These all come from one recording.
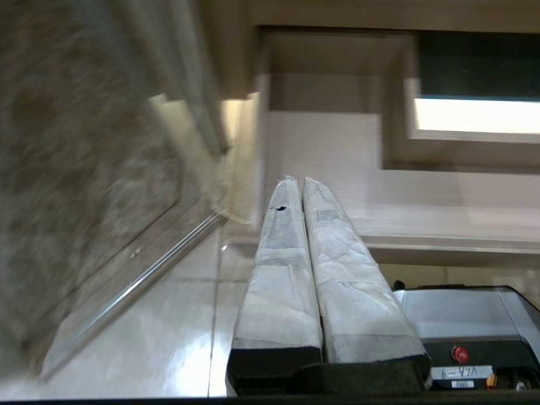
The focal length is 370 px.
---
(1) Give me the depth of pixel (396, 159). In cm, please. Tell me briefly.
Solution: Pixel (396, 159) lies at roughly 67.6cm from the camera.
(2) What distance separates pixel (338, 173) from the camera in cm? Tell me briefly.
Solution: Pixel (338, 173) appears at a camera distance of 68.2cm.
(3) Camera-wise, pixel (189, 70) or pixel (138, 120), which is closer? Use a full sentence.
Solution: Of pixel (138, 120) and pixel (189, 70), the one nearer the lens is pixel (189, 70).
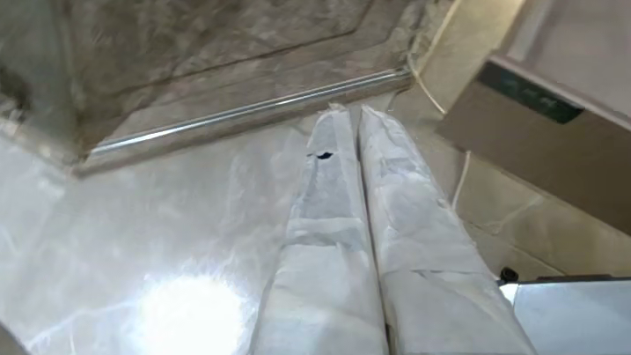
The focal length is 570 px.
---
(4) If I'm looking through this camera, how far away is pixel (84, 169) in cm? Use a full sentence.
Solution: Seen from the camera, pixel (84, 169) lies at a depth of 89.7cm.
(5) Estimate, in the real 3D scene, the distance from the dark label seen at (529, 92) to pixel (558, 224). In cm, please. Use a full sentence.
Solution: The distance of the dark label seen at (529, 92) from pixel (558, 224) is about 47.7cm.
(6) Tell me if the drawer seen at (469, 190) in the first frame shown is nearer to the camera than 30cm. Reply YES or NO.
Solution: NO.
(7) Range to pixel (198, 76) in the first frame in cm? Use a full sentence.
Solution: The camera is separated from pixel (198, 76) in the first frame by 62.5cm.
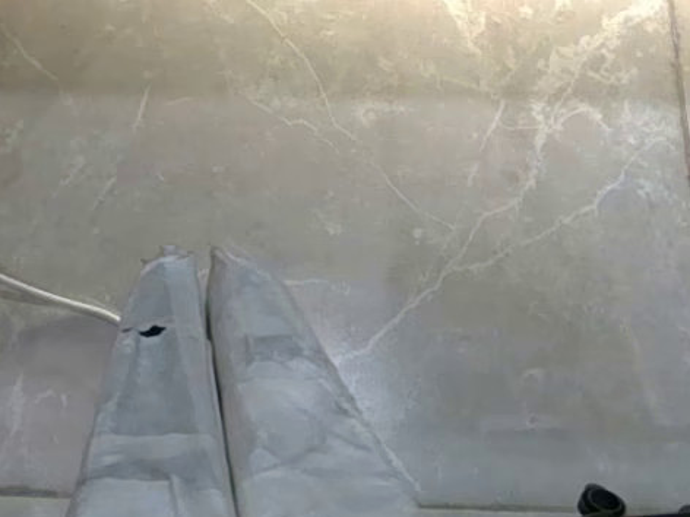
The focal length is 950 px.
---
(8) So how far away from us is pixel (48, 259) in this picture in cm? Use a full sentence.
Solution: Seen from the camera, pixel (48, 259) lies at a depth of 67.8cm.
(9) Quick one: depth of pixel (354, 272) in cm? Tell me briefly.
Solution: The distance between the lens and pixel (354, 272) is 73.1cm.
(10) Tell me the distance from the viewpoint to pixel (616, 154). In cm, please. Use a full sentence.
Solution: Relative to the camera, pixel (616, 154) sits at a depth of 81.0cm.
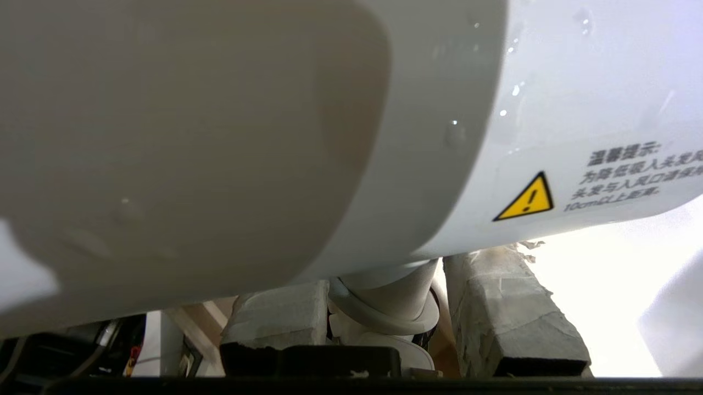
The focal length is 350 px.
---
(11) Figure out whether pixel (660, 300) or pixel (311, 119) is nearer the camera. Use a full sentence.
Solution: Of pixel (311, 119) and pixel (660, 300), the one in front from the camera's view is pixel (311, 119).
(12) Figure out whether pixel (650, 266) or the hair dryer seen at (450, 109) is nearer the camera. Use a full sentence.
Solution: Checking the hair dryer seen at (450, 109) against pixel (650, 266), the one with less depth is the hair dryer seen at (450, 109).
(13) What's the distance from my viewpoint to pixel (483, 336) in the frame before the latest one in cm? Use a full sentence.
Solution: The scene depth at pixel (483, 336) in the frame before the latest one is 73.6cm.
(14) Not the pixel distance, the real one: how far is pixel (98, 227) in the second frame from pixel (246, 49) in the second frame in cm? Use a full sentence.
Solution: Measured point to point, pixel (98, 227) in the second frame and pixel (246, 49) in the second frame are 36.8cm apart.
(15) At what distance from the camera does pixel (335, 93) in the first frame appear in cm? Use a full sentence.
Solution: The distance between the lens and pixel (335, 93) in the first frame is 72.0cm.
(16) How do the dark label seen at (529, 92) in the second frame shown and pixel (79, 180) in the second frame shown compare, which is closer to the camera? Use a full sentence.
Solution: For the dark label seen at (529, 92) in the second frame shown versus pixel (79, 180) in the second frame shown, closer to the camera is the dark label seen at (529, 92) in the second frame shown.
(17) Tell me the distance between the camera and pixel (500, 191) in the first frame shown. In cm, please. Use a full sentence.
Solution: Along the camera's viewing axis, pixel (500, 191) in the first frame shown is 67.3cm out.
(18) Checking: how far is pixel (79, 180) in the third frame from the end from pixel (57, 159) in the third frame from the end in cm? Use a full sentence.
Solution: distance from pixel (79, 180) in the third frame from the end to pixel (57, 159) in the third frame from the end is roughly 5.0cm
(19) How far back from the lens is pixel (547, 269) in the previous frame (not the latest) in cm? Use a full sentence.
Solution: The camera is separated from pixel (547, 269) in the previous frame (not the latest) by 76.5cm.
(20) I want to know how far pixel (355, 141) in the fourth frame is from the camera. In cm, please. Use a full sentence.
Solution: Pixel (355, 141) in the fourth frame is at a depth of 5.4cm.
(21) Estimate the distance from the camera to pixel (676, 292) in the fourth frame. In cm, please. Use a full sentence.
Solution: Pixel (676, 292) in the fourth frame appears at a camera distance of 42.1cm.
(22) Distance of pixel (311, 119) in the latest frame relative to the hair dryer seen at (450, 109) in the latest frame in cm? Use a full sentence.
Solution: The vector from the hair dryer seen at (450, 109) in the latest frame to pixel (311, 119) in the latest frame has a length of 2.1cm.
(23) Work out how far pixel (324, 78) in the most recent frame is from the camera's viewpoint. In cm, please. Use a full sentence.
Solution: The photo places pixel (324, 78) in the most recent frame at a depth of 5.0cm.
